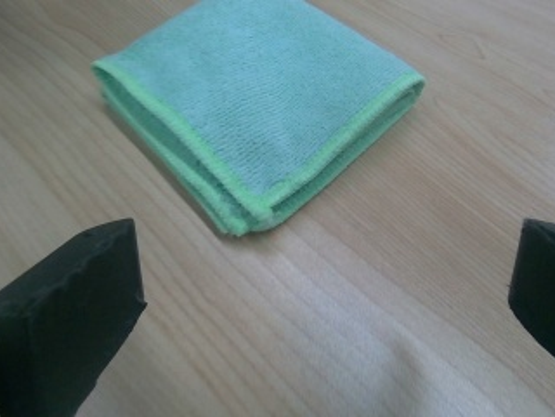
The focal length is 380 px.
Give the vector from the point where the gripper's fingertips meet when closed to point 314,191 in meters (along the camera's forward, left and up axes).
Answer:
(0.060, -0.004, 0.016)

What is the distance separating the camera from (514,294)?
0.09 metres

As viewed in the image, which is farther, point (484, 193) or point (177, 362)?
point (484, 193)

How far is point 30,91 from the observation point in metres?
0.22

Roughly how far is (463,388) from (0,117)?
0.855ft

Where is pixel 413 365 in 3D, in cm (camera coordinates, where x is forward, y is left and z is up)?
(13.6, -5.0, -5.7)

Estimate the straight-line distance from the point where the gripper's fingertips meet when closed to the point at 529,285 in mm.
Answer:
54

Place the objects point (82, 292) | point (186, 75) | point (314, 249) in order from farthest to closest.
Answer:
1. point (186, 75)
2. point (314, 249)
3. point (82, 292)

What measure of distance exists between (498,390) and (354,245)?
73 millimetres

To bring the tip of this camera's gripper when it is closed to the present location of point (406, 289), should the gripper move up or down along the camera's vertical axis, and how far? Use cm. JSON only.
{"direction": "down", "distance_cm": 2.4}

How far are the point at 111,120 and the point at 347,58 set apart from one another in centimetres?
12.9

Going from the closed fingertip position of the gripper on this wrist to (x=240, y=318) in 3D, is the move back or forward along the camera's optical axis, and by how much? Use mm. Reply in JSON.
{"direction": "forward", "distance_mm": 36}

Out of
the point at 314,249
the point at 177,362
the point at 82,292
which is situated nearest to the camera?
the point at 82,292

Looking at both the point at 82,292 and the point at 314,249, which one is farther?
the point at 314,249

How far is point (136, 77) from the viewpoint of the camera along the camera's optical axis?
0.612 ft

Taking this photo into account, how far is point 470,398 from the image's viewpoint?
0.424ft

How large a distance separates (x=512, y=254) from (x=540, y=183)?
0.04 m

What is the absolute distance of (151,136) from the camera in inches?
7.18

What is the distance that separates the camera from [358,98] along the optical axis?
0.17 metres

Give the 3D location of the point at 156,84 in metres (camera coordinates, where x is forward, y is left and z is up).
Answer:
(0.184, 0.058, 0.060)

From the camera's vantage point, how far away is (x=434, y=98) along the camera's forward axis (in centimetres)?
20.5

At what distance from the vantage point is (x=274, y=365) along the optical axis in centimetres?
13.8

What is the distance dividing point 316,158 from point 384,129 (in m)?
0.05

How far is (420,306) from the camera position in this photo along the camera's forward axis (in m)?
0.15

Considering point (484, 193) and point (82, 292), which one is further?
point (484, 193)

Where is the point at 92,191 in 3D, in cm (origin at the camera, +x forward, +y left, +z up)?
(18.3, 8.8, 0.8)

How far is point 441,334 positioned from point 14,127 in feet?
0.77
